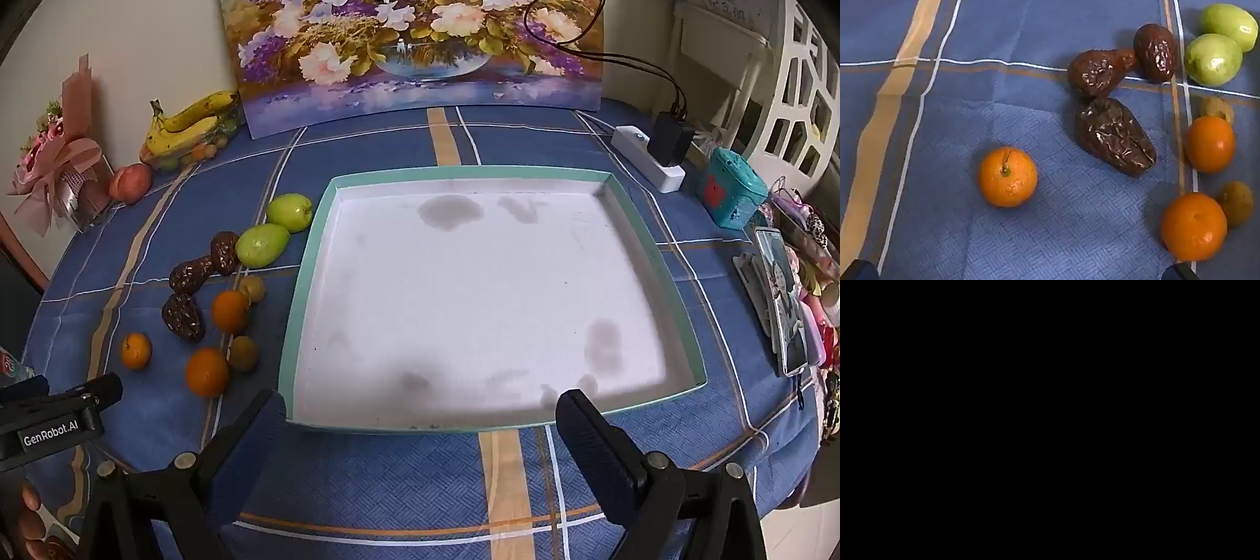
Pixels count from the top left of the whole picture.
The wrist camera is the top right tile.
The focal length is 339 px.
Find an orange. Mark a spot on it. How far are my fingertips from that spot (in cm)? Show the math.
Where the fingertips would meet: at (1015, 250), depth ≈ 13.1 cm
Orange: at (1007, 176), depth ≈ 19.1 cm
Ahead = object depth − fingertip depth = 19.1 − 13.1 = 6.0 cm
Right of the fingertips ≈ -0.5 cm
Down from the fingertips ≈ -2.7 cm
Distance = √(ahead² + right² + down²) = √(6.0² + (-0.5)² + (-2.7)²) = 6.6 cm
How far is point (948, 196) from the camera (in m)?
0.219
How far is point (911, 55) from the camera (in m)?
0.278
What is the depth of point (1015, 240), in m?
0.199
